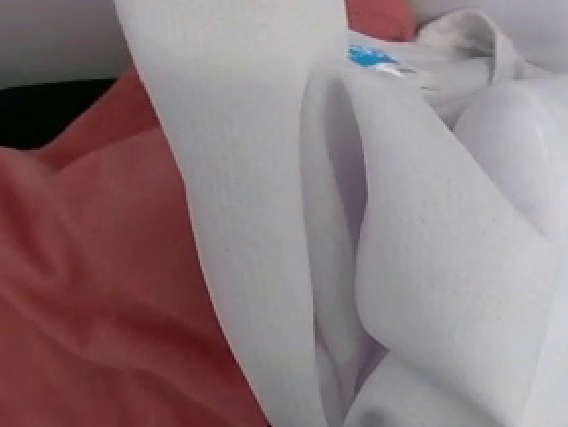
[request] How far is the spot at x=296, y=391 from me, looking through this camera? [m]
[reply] 0.105
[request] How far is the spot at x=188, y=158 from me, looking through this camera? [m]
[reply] 0.114
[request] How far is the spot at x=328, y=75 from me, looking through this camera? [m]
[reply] 0.125
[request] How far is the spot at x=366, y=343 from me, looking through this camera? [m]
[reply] 0.110
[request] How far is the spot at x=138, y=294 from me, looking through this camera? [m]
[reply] 0.254
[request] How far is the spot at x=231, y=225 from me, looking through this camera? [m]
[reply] 0.112
